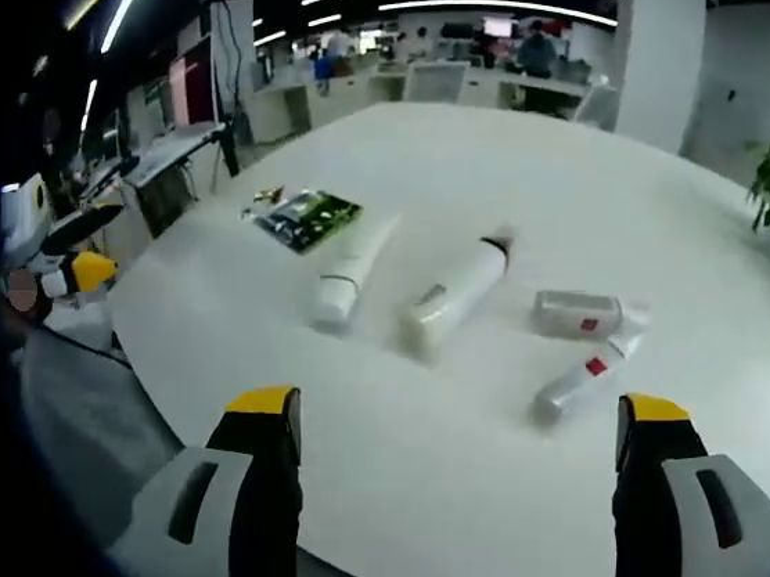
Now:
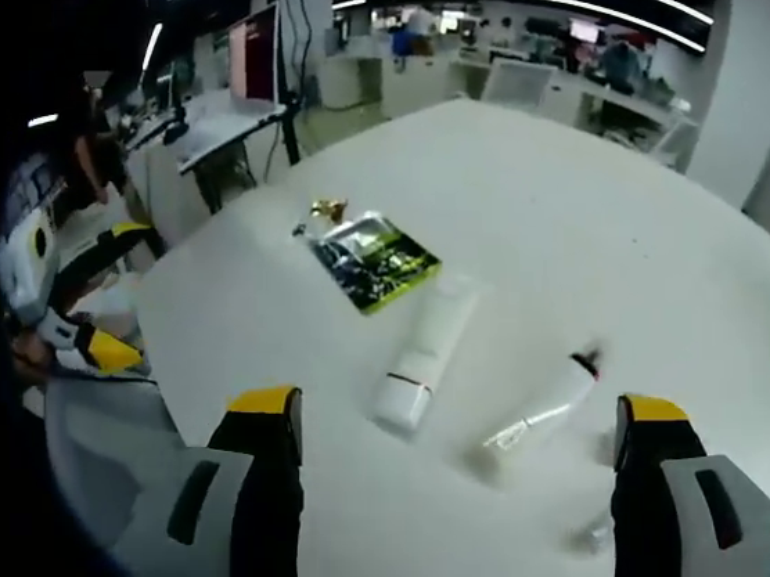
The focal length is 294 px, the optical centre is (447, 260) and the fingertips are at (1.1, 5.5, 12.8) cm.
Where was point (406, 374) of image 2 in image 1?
[335, 273]
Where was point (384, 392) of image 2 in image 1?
[318, 293]
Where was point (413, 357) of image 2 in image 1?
[341, 263]
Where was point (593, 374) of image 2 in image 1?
[503, 252]
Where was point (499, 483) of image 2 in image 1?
[428, 353]
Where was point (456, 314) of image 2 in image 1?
[378, 230]
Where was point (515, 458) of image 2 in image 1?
[439, 326]
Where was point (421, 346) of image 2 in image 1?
[347, 254]
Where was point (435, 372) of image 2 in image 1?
[361, 271]
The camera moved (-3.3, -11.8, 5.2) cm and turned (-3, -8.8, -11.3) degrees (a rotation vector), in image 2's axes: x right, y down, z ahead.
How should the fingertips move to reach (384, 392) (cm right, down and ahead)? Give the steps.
Match in image 1: (318, 293)
Lens distortion: too large to triangulate
Depth by eye ~ 22.8 cm
Right of the camera ~ -5.4 cm
Down from the camera ~ 11.2 cm
From the fingertips = (right, down, depth) - fingertips = (-5.4, 11.2, 22.8) - (1.1, 5.5, 12.8) = (-6.5, 5.7, 10.0) cm
Would closing now pinch that exact spot? no
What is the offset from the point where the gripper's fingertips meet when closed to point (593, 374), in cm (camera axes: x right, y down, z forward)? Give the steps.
Match in image 1: (503, 252)
Lens distortion: too large to triangulate
Depth by eye ~ 23.1 cm
Right of the camera ~ 13.4 cm
Down from the camera ~ 10.4 cm
From the fingertips = (right, down, depth) - fingertips = (13.4, 10.4, 23.1) - (1.1, 5.5, 12.8) = (12.3, 4.9, 10.3) cm
Would closing now pinch that exact spot? no
